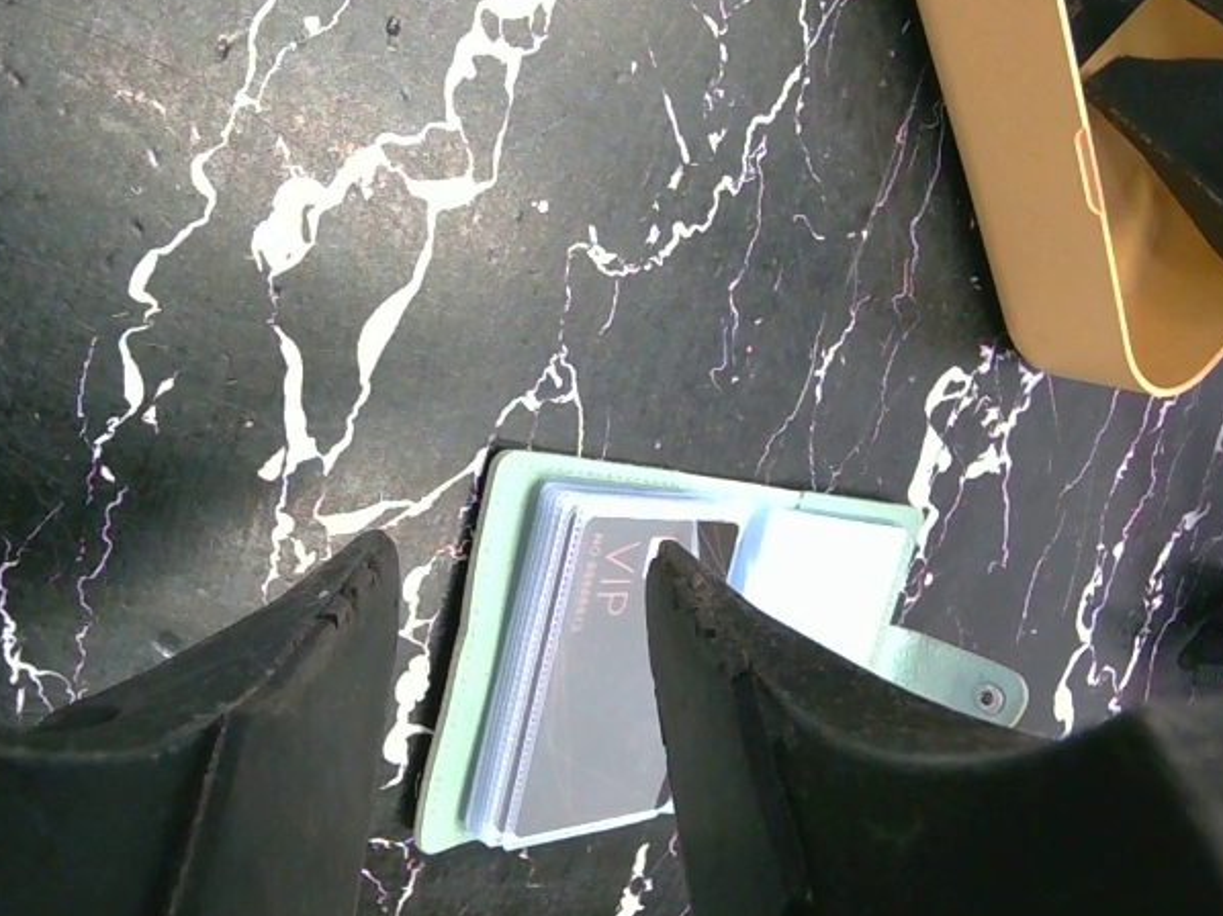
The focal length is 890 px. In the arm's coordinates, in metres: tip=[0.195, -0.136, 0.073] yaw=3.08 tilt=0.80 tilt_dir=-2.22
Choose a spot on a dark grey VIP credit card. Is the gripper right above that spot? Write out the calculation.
Dark grey VIP credit card: pixel (594, 780)
Going straight down, the gripper lands at: (390, 475)
Error right in the picture: about 0.047 m
Error up in the picture: about -0.085 m
Picture right, in the arm's axes = (cos(yaw), sin(yaw)) = (cos(3.08), sin(3.08)) = (-0.998, 0.062)
Picture up, in the arm's axes = (-sin(yaw), cos(yaw)) = (-0.062, -0.998)
Move = error right * picture right + error up * picture up = 0.047 * (-0.998, 0.062) + (-0.085) * (-0.062, -0.998) = (-0.042, 0.088) m
Goal = tip + move = (0.195, -0.136) + (-0.042, 0.088) = (0.153, -0.048) m
Length of the move = sqrt((-0.042)^2 + 0.088^2) = 0.098 m
Lined up (within 0.02 m)? 0.098 >= 0.02, so no
